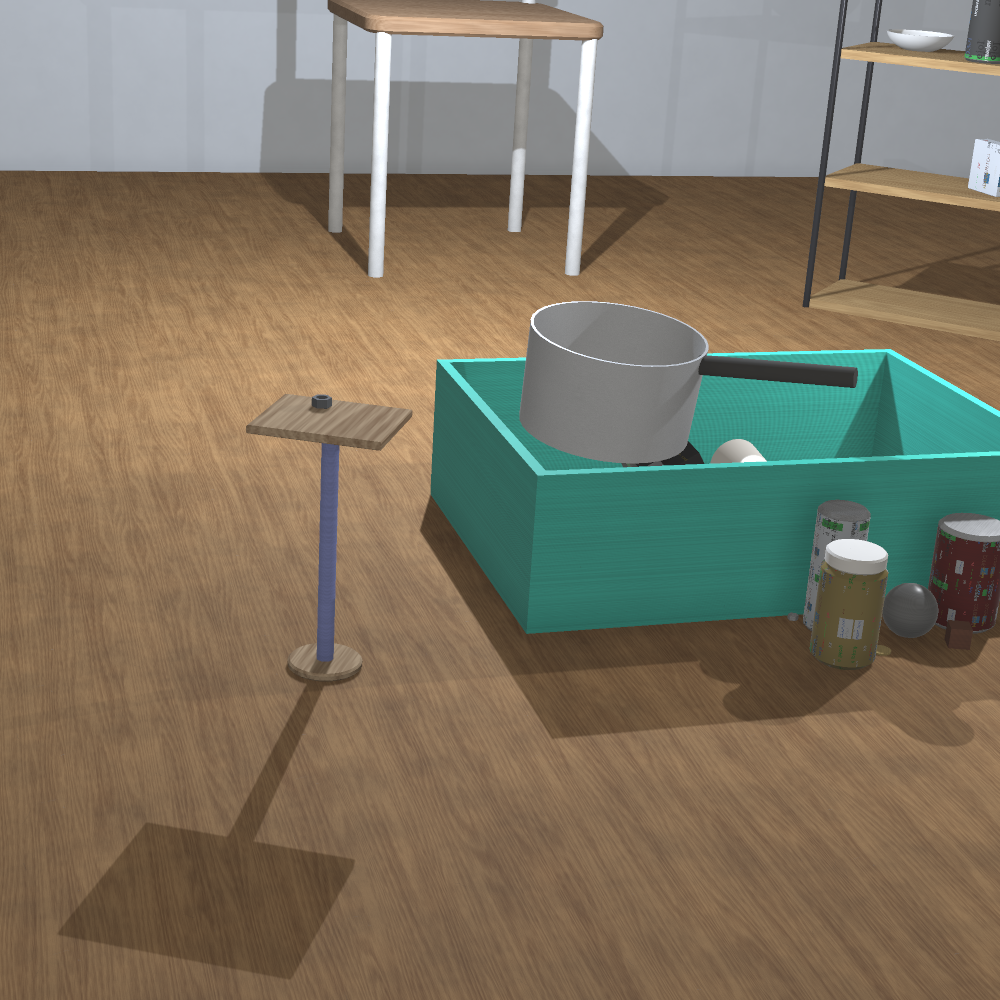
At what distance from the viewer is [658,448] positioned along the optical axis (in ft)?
6.119

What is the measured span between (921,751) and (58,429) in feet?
3.983

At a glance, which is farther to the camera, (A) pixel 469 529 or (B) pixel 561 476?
(A) pixel 469 529

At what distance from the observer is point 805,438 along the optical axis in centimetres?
217.9

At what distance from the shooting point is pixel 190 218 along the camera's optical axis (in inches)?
137.19

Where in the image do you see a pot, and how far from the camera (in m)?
(630, 395), 1.819 m

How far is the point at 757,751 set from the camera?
1515 millimetres

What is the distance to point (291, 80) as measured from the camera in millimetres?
3957

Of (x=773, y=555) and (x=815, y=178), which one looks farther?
(x=815, y=178)

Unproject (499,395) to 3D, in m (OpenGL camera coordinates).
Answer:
(-0.001, 0.125, -2.039)

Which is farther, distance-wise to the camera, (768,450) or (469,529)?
(768,450)

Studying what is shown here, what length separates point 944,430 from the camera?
2044 millimetres

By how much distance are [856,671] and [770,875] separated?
39.8cm

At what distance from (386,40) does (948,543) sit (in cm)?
160.5

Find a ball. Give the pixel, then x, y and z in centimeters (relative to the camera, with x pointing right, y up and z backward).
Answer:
[910,610], at (41.7, -11.2, -173.0)

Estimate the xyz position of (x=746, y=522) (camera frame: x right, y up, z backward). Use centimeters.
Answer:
(25.2, -2.3, -174.2)

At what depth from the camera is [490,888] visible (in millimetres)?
1289

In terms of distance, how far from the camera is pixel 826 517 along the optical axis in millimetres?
1713

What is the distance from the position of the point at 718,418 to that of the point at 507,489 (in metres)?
0.470
